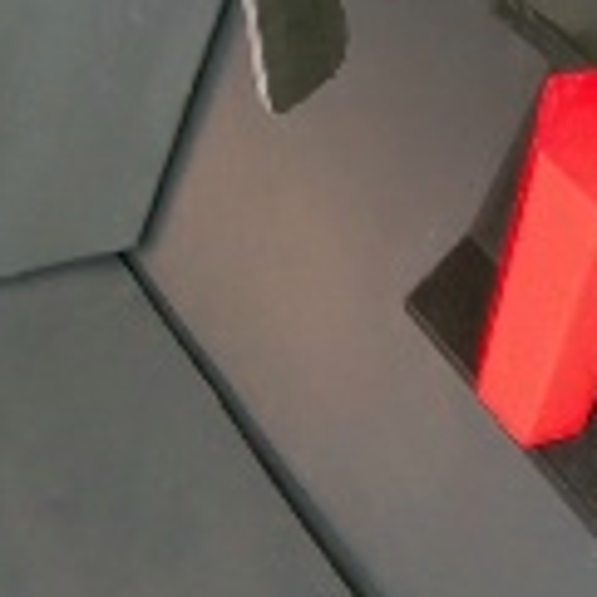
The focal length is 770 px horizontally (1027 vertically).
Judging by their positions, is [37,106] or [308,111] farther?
[37,106]

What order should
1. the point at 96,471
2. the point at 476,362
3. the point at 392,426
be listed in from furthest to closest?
the point at 96,471 → the point at 392,426 → the point at 476,362

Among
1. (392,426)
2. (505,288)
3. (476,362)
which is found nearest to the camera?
(505,288)

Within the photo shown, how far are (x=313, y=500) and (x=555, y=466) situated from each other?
156 millimetres

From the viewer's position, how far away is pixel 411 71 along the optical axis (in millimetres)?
361

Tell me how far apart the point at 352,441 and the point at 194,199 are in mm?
142

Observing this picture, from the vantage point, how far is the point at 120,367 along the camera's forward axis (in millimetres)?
457

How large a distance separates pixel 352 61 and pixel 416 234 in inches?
2.84

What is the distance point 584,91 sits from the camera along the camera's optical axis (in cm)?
23.4

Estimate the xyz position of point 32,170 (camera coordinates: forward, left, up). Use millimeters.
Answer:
(460, 146, 53)

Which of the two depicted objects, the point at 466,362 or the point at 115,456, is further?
the point at 115,456

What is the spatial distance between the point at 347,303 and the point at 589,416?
0.446 feet

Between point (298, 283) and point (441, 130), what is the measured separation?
10.1 cm

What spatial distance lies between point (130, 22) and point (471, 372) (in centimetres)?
23.6

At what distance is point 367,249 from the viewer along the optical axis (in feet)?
1.252

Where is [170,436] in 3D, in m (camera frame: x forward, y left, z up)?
(0.435, 0.069, -0.058)

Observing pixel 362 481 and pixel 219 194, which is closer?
pixel 362 481

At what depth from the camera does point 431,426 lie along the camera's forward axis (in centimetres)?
36.3

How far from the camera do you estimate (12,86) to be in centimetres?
44.3

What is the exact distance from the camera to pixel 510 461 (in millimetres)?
337

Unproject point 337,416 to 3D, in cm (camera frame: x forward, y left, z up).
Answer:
(39.8, -2.1, -4.6)

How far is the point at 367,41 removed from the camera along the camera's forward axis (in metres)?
0.376

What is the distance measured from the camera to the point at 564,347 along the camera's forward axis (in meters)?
0.247
